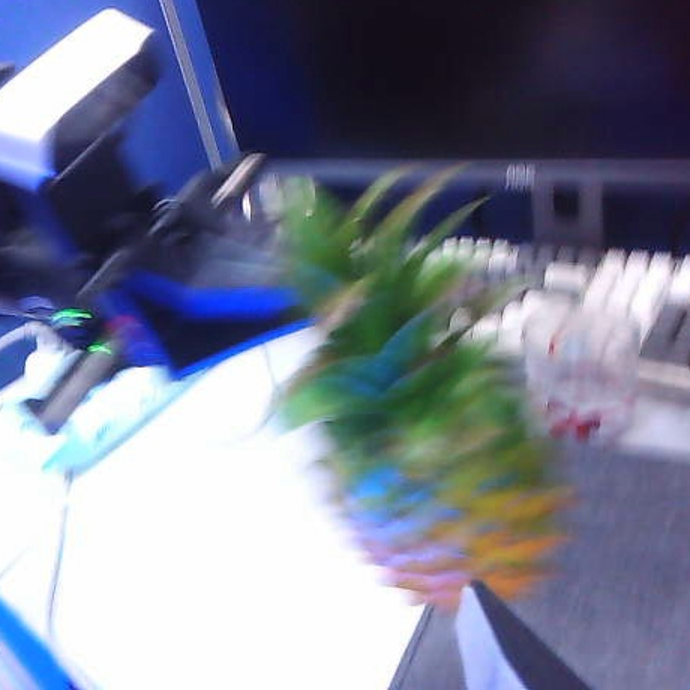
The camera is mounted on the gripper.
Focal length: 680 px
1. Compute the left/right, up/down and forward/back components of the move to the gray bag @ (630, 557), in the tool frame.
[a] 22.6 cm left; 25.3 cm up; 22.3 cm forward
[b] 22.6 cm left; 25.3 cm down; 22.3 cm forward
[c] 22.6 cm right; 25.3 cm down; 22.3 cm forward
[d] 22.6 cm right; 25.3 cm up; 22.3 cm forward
[c] 22.6 cm right; 25.3 cm down; 22.3 cm forward
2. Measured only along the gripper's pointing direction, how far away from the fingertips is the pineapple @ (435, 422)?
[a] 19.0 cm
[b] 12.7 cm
[b] 12.7 cm
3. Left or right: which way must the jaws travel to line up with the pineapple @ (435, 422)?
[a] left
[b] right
[b] right
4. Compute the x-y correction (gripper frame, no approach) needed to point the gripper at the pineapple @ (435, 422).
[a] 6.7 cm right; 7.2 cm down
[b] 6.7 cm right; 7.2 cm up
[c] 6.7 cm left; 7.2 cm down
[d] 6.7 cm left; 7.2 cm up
[a] 6.7 cm right; 7.2 cm down
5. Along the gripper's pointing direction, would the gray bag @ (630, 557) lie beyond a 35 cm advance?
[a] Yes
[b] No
[b] No
